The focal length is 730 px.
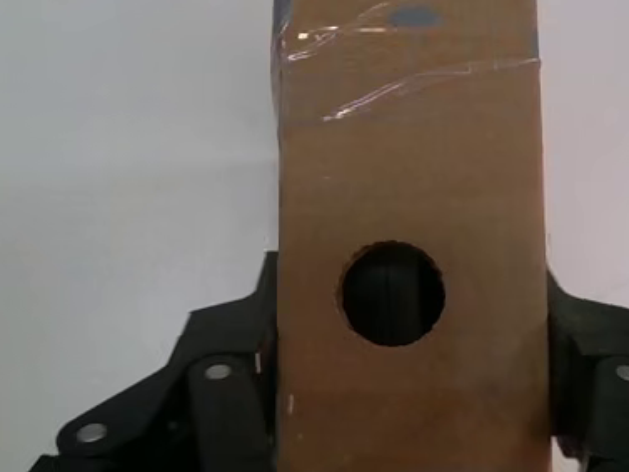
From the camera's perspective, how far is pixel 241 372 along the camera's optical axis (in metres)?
0.119

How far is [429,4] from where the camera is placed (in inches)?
5.70

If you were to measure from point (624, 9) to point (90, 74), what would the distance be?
10.98 inches

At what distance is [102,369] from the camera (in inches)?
13.89

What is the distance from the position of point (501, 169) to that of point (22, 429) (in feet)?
0.956

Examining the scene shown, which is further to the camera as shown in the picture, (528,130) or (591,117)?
(591,117)

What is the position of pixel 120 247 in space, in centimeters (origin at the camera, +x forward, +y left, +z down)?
(36.1, 9.3, 0.6)

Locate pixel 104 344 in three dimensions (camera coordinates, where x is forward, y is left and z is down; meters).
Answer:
(0.354, 0.100, 0.052)

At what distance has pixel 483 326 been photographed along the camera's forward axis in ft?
0.447

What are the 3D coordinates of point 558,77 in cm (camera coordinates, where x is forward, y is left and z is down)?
(37.6, -12.7, -8.3)

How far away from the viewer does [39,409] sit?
1.149ft

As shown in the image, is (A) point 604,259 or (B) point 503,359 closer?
(B) point 503,359

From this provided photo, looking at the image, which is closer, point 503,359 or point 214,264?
point 503,359

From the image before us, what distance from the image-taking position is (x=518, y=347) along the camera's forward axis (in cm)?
13.6

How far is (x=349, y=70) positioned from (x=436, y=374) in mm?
61

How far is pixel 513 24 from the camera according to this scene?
143 millimetres

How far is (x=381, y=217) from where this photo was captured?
14.0cm

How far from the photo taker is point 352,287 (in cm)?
14.3

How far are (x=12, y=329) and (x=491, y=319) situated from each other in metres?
0.284

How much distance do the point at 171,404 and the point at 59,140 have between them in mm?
280

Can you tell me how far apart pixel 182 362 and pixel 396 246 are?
0.153ft
